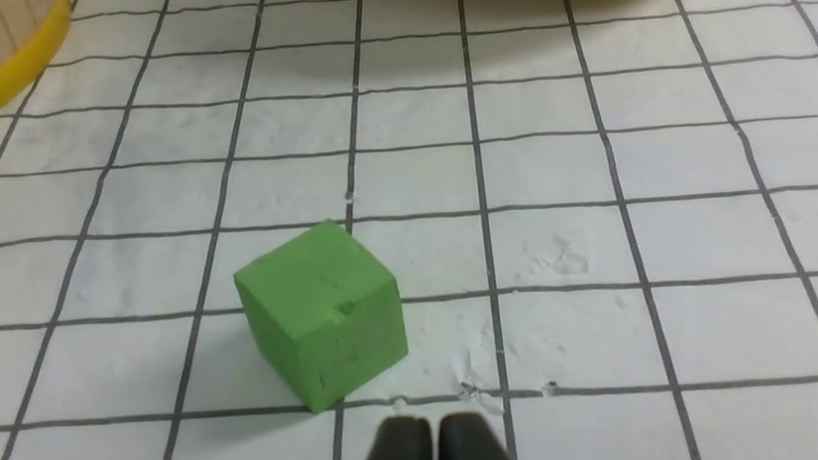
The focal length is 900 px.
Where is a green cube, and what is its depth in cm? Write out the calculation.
Position in the image: (319, 294)
Endpoints: (281, 246), (370, 378)
Size in the image = sqrt((370 - 281)^2 + (378 - 246)^2) = 159 px
Real size ≈ 4.7 cm
Depth = focal length * real size / size in the image = 900 * 4.7 / 159 = 26.6 cm
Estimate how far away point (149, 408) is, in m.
0.27
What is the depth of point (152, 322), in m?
0.30
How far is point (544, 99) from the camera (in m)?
0.37
